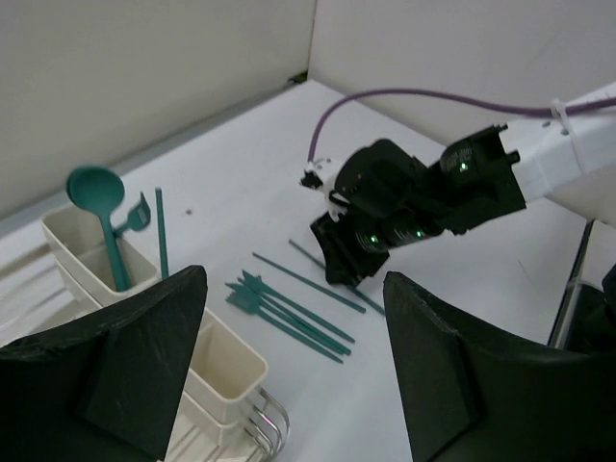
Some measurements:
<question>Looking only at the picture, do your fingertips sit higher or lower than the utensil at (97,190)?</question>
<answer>lower</answer>
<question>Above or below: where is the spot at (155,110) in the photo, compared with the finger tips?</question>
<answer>above</answer>
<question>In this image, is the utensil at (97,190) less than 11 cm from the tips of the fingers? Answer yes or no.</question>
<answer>no</answer>
